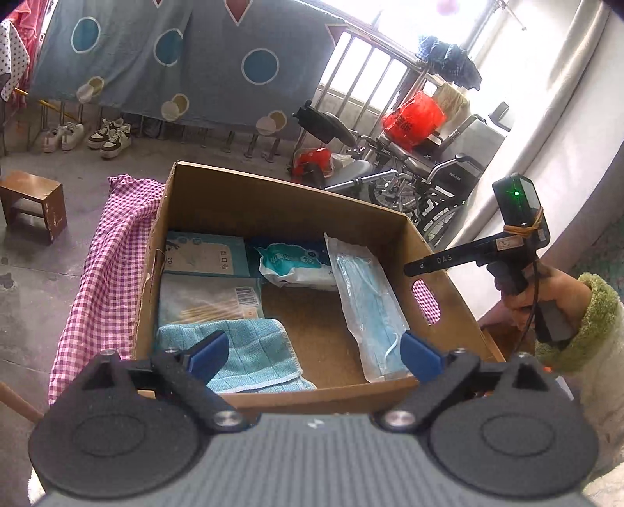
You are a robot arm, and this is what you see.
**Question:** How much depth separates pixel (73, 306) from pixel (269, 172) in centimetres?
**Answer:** 152

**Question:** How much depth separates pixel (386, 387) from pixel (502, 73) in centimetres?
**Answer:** 119

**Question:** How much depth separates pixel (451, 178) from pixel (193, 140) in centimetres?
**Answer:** 37

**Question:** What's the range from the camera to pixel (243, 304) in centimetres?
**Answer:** 34

